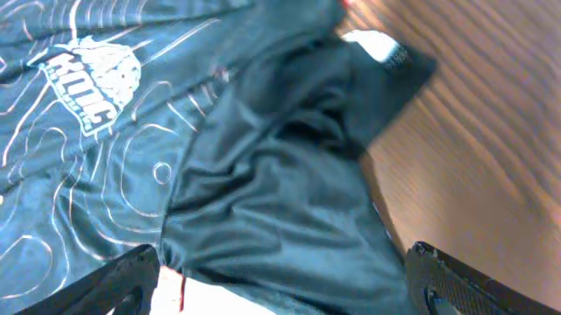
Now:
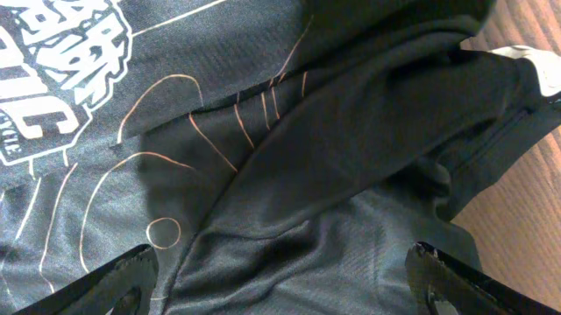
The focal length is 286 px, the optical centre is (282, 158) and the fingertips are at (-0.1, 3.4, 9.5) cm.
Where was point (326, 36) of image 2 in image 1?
[239, 48]
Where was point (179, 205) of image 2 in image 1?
[169, 155]
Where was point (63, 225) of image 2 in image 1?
[112, 170]
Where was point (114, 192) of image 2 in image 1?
[135, 149]
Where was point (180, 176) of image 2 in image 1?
[168, 137]
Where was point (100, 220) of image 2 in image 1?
[130, 166]
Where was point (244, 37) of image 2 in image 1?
[194, 56]
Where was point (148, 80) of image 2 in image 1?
[148, 87]
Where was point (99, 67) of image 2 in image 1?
[125, 84]
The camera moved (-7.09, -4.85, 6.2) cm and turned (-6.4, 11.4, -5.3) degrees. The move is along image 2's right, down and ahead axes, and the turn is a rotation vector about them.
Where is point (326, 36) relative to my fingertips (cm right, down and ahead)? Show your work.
In image 1: (239, 48)
Lens distortion: small
Corrected for the turn = (239, 48) rotated by (6.4, -11.4, 5.3) degrees = (187, -4)
Disparity in x = 187 − 326 = -139 px
Pixels from centre = 187 − 282 = -95 px
Depth = (focal length × move right − pixels from centre × move ahead) / disparity = (286 × (-7.09) − (-95) × 6.2) / (-139) = (-2027.74 − (-589)) / (-139) = -1438.74 / (-139) = 10.4 cm
Right of the camera = (x − centre x) × depth / focal length = (326 − 282) × 10.4 / 286 = 1.6 cm
Down from the camera = (y − centre y) × depth / focal length = (36 − 158) × 10.4 / 286 = -4.4 cm
From the fingertips = (right, down, depth) − fingertips = (1.6, -4.4, 10.4) − (-0.1, 3.4, 9.5) = (1.7, -7.8, 0.9) cm
Between the fingers? no
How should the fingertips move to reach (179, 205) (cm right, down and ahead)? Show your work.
In image 1: (169, 155)
Lens distortion: small
Corrected for the turn = (169, 155) rotated by (6.4, -11.4, 5.3) degrees = (97, 106)
Disparity in y = 106 − 205 = -99 px
Pixels from centre = 106 − 158 = -52 px
Depth = (focal length × move down − pixels from centre × move ahead) / disparity = (286 × (-4.85) − (-52) × 6.2) / (-99) = (-1387.1 − (-322.4)) / (-99) = -1064.7 / (-99) = 10.8 cm
Right of the camera = (x − centre x) × depth / focal length = (179 − 282) × 10.8 / 286 = -3.9 cm
Down from the camera = (y − centre y) × depth / focal length = (205 − 158) × 10.8 / 286 = 1.8 cm
From the fingertips = (right, down, depth) − fingertips = (-3.9, 1.8, 10.8) − (-0.1, 3.4, 9.5) = (-3.8, -1.6, 1.3) cm
Between the fingers? no
